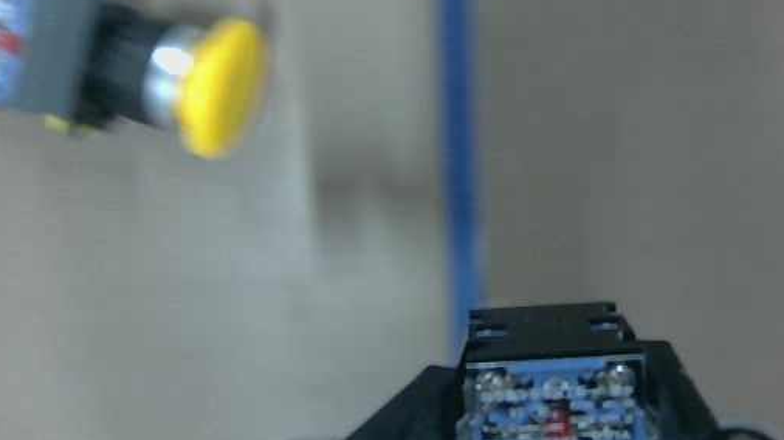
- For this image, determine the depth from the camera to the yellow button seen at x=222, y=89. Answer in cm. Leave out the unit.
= 19
